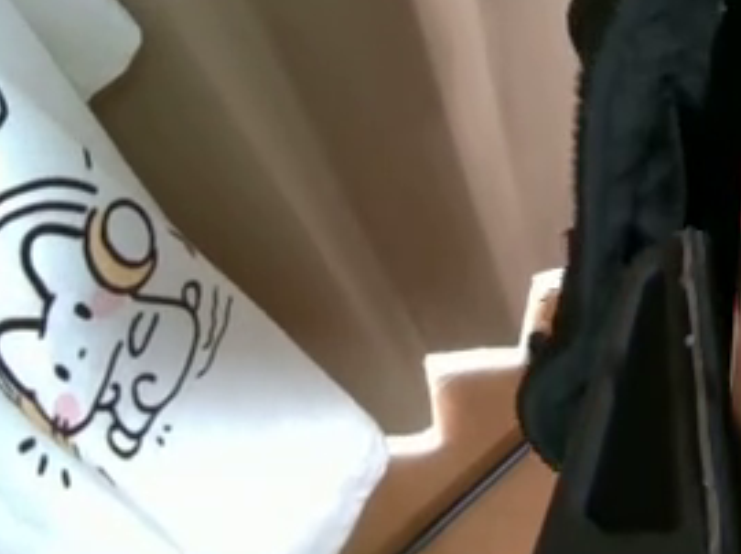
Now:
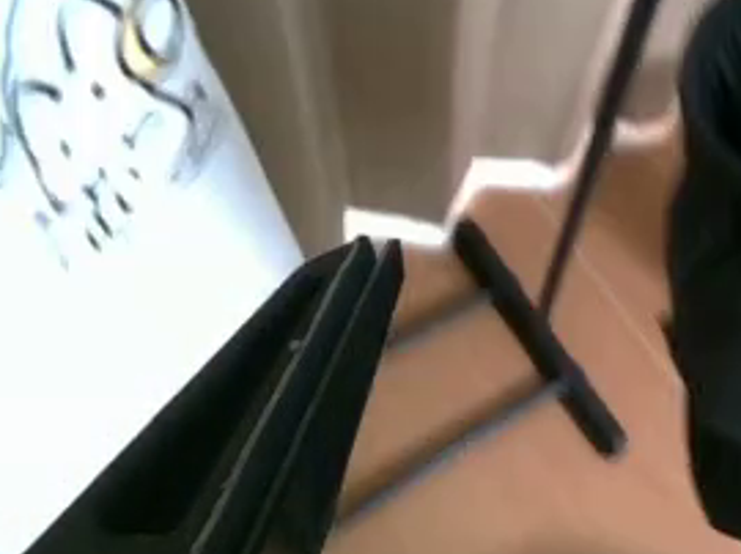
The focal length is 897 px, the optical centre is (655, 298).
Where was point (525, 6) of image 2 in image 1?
[530, 116]
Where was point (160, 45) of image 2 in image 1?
[131, 250]
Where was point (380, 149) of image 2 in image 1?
[432, 288]
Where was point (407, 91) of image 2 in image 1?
[437, 227]
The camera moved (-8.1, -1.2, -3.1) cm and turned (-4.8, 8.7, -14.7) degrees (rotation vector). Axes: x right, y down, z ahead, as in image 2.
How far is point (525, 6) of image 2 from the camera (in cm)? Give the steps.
Same point in image 1: (530, 116)
Lens distortion: small
Without the rotation = (530, 116) rotated by (4.8, -8.7, 14.7) degrees = (448, -15)
Shift in x = 448 - 525 = -77 px
Pixels from centre = 448 - 655 = -207 px
Depth = (focal length * move right - pixels from centre * move ahead) / shift = (897 * (-8.1) - (-207) * (-3.1)) / (-77) = (-7265.7 - 641.7) / (-77) = -7907.4 / (-77) = 102.7 cm
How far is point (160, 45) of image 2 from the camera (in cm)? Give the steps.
Same point in image 1: (131, 250)
Lens distortion: small
Without the rotation = (131, 250) rotated by (4.8, -8.7, 14.7) degrees = (-35, -2)
Shift in x = -35 - 160 = -195 px
Pixels from centre = -35 - 655 = -690 px
Depth = (focal length * move right - pixels from centre * move ahead) / shift = (897 * (-8.1) - (-690) * (-3.1)) / (-195) = (-7265.7 - 2139) / (-195) = -9404.7 / (-195) = 48.2 cm
